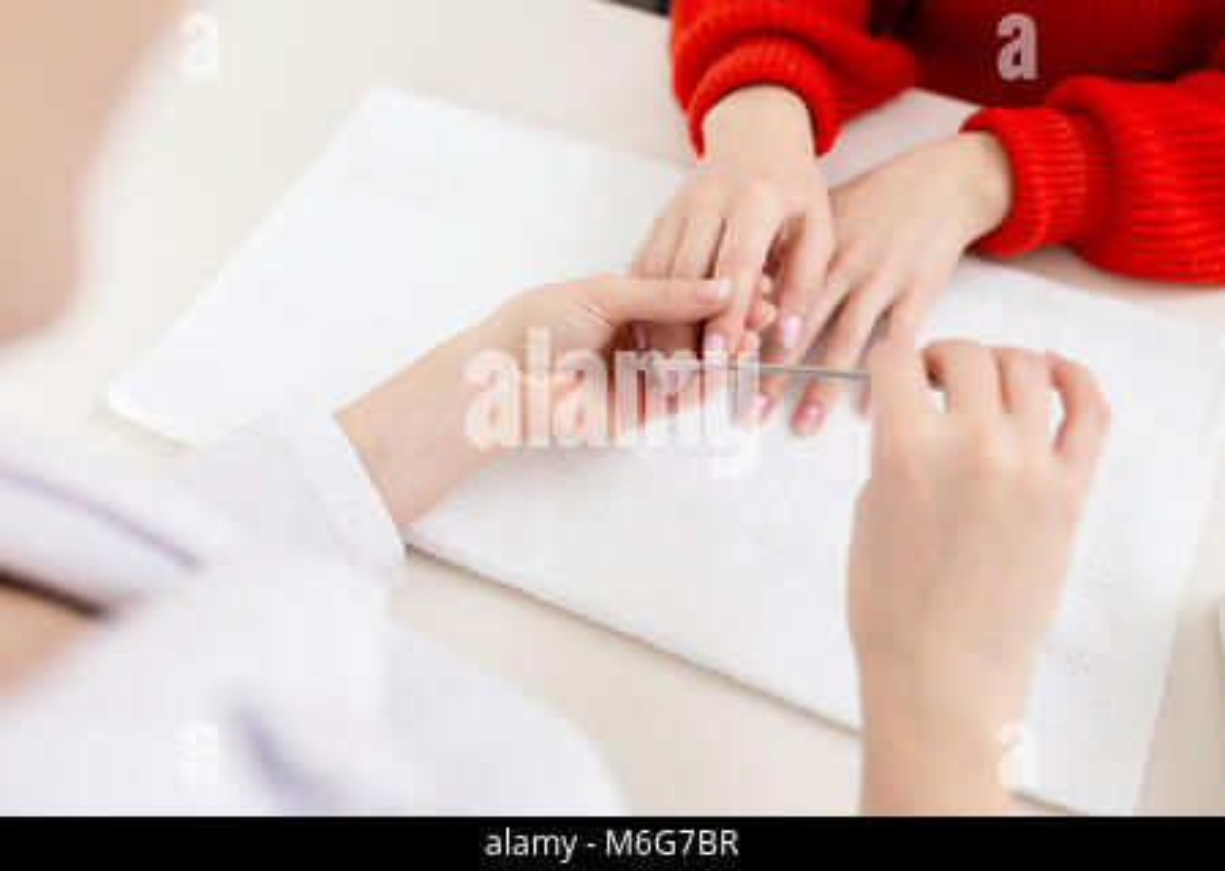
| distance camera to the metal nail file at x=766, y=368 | 0.626 m |
